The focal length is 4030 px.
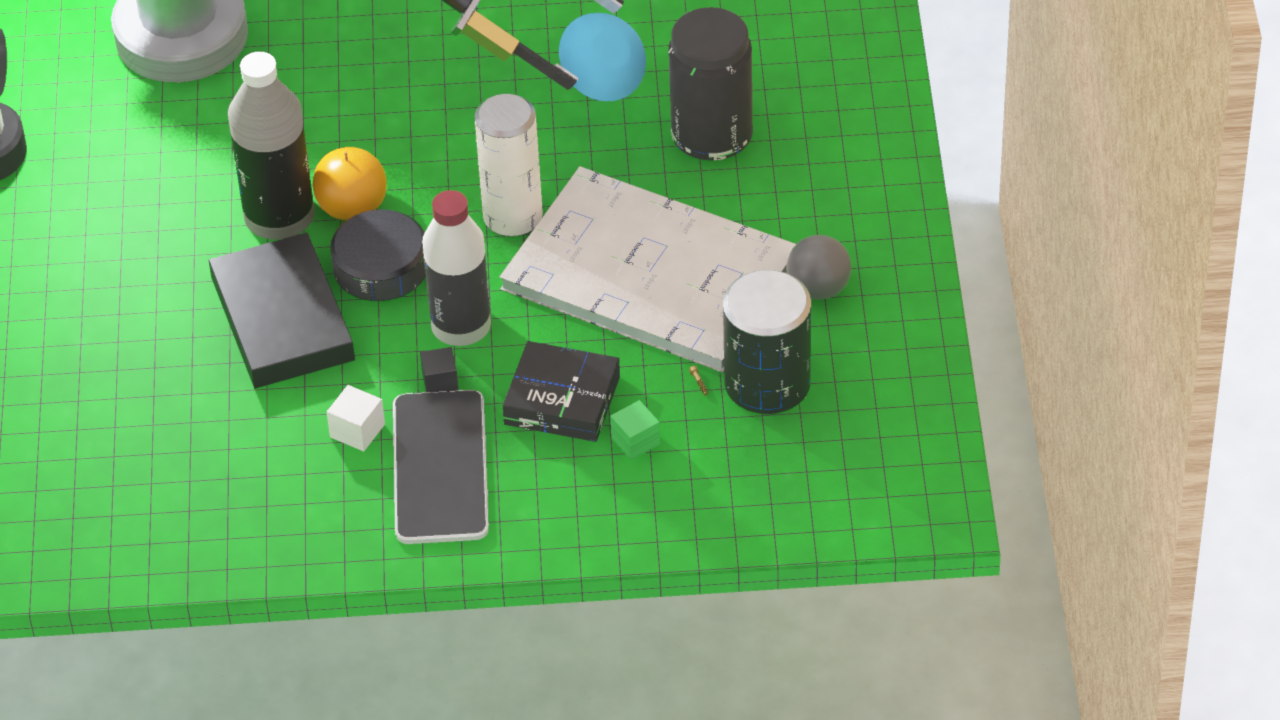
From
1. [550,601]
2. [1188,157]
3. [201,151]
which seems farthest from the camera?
[201,151]

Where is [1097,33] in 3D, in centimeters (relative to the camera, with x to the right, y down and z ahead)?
(41.0, -29.2, 361.3)

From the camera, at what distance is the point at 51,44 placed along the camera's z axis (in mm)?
3769

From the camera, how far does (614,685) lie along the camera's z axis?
4.11 metres

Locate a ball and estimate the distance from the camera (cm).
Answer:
[820,265], 348.9 cm

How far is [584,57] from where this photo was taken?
11.747 ft

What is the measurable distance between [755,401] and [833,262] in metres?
0.15

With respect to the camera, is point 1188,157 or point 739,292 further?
point 739,292

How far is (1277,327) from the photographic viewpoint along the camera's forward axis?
14.430 feet

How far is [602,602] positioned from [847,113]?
0.73 metres

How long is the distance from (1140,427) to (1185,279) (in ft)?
1.09

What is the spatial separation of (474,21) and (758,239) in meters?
0.32

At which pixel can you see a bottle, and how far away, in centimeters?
[456, 272], 343.6 centimeters

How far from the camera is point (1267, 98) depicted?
462.8cm

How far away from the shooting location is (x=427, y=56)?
3.74 metres

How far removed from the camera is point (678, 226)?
11.714ft

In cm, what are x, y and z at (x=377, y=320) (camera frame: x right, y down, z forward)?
(-23.0, -3.5, 353.0)

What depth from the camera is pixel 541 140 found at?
3.67 m

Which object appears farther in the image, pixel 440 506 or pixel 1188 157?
pixel 440 506
